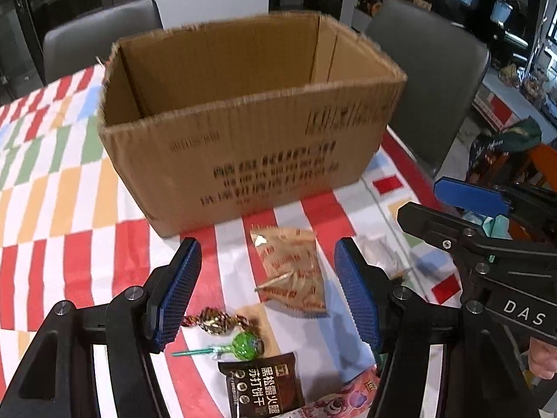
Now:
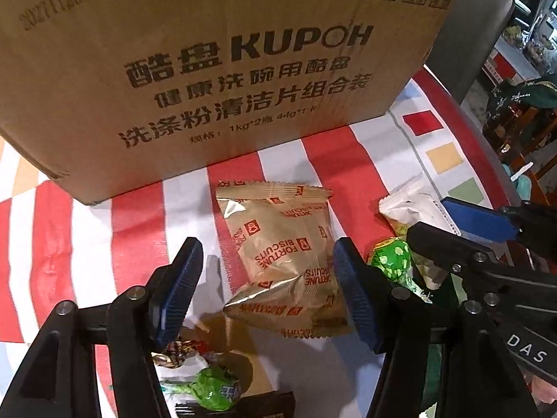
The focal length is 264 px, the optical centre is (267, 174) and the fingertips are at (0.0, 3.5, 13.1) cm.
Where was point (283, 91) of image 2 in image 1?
[288, 177]
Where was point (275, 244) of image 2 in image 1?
[282, 258]
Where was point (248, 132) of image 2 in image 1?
[268, 199]
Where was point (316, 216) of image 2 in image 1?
[307, 246]
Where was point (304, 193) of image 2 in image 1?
[301, 233]
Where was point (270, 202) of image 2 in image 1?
[280, 238]
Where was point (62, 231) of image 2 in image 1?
[141, 255]
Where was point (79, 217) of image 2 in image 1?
[156, 246]
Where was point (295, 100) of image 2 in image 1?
[295, 180]
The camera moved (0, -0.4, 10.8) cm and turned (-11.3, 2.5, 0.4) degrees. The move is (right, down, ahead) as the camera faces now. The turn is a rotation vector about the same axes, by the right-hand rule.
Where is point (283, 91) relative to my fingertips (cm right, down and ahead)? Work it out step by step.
Same point in image 1: (288, 177)
Lens distortion: too large to triangulate
Depth by eye ≈ 12.1 cm
Right of the camera ≈ 0.7 cm
Down from the camera ≈ -4.0 cm
From the fingertips = (right, down, depth) - fingertips = (0.7, -4.0, 12.1) - (0.0, 3.5, 13.1) = (0.7, -7.5, -1.0) cm
Is that point where the fingertips would close? no
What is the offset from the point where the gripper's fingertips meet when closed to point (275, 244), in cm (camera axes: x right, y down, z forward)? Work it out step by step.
Same point in image 1: (282, 258)
Lens distortion: small
Corrected for the turn = (282, 258) rotated by (11.3, -2.5, -0.4) degrees = (270, 203)
Disparity in y = 203 - 244 = -41 px
Pixels from centre = 203 - 174 = 29 px
Depth = (focal length * move down - pixels from centre * move ahead) / disparity = (264 * (-0.4) - 29 * 10.8) / (-41) = (-105.6 - 313.2) / (-41) = -418.8 / (-41) = 10.2 cm
Right of the camera = (x - centre x) * depth / focal length = (275 - 267) * 10.2 / 264 = 0.3 cm
Down from the camera = (y - centre y) * depth / focal length = (244 - 174) * 10.2 / 264 = 2.7 cm
From the fingertips = (right, down, depth) - fingertips = (0.3, 2.7, 10.2) - (0.0, 3.5, 13.1) = (0.3, -0.8, -2.9) cm
Is that point where the fingertips would close? maybe
